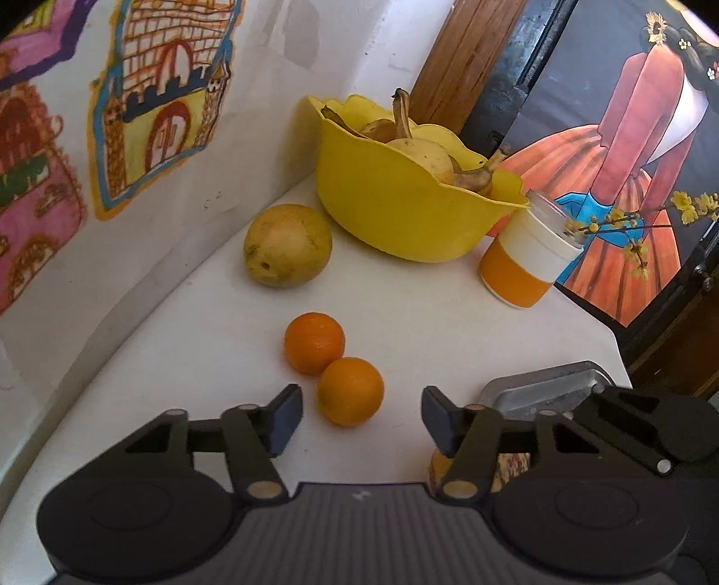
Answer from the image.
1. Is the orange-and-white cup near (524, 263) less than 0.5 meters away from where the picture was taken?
Yes.
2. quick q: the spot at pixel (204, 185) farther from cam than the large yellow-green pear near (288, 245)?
No.
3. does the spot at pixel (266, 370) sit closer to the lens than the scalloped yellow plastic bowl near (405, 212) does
Yes.
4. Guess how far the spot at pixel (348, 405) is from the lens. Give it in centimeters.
14.8 centimeters.
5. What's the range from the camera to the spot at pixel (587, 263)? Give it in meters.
0.621 meters.
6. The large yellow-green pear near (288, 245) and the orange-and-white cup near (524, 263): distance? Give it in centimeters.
21.7 centimeters.
